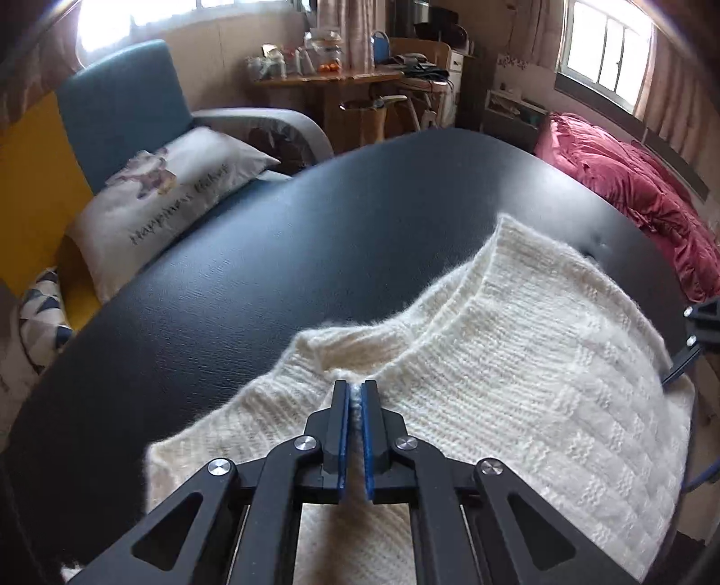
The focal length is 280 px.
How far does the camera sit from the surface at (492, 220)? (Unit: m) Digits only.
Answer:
0.223
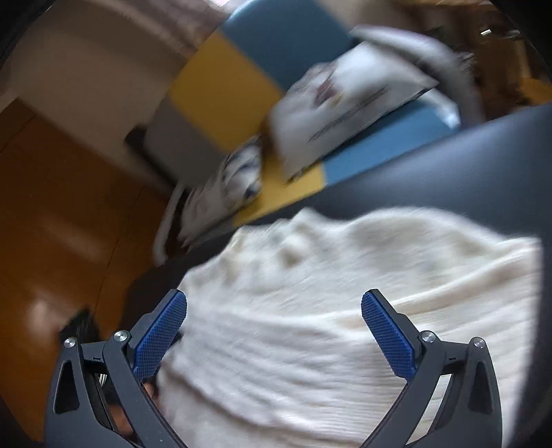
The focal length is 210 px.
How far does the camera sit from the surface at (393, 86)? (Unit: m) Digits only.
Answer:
0.383
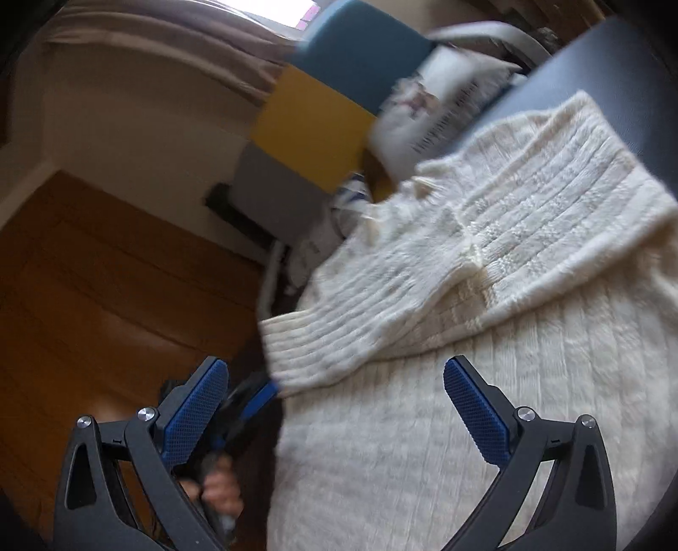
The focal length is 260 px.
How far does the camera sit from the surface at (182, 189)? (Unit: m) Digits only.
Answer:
1.318
